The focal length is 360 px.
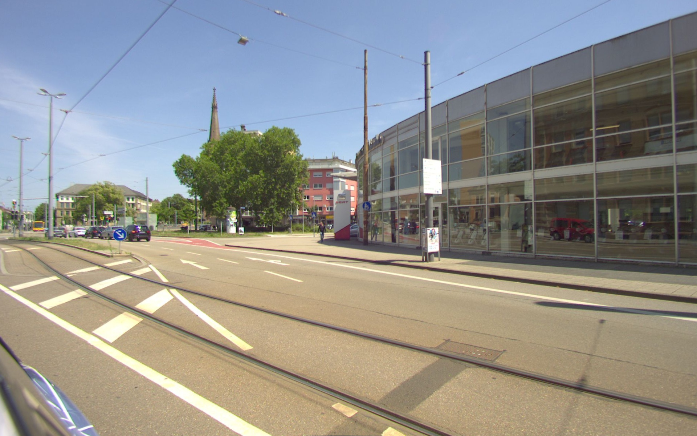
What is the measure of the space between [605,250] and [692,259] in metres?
2.15

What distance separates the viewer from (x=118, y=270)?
1202 centimetres

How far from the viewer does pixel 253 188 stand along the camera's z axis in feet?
199

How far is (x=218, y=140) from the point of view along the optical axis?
7238cm

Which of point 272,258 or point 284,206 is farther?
point 284,206

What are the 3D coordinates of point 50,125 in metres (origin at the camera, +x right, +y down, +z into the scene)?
(-28.84, -8.75, 35.67)

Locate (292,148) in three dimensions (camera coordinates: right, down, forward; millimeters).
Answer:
(-9122, -11877, 65158)

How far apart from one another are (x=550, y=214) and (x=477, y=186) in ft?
20.2

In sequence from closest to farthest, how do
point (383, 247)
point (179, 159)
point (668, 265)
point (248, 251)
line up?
point (668, 265), point (383, 247), point (248, 251), point (179, 159)

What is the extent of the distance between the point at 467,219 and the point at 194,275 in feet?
63.3

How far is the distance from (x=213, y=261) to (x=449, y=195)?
1211cm

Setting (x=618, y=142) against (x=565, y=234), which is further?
(x=565, y=234)

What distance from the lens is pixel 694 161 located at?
10.6 metres

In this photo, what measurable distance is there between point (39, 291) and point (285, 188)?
60424mm

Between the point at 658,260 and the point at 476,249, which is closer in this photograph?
the point at 658,260

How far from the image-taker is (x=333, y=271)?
37.1 ft

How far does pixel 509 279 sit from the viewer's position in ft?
30.8

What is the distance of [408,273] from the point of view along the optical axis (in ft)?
36.3

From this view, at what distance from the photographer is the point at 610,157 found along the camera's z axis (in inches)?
459

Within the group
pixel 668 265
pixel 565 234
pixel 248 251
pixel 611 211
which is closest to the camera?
pixel 668 265

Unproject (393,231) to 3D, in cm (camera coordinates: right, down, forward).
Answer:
(333, 92, 2386)

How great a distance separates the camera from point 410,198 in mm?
22316

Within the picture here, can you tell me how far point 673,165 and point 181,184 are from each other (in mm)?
80405
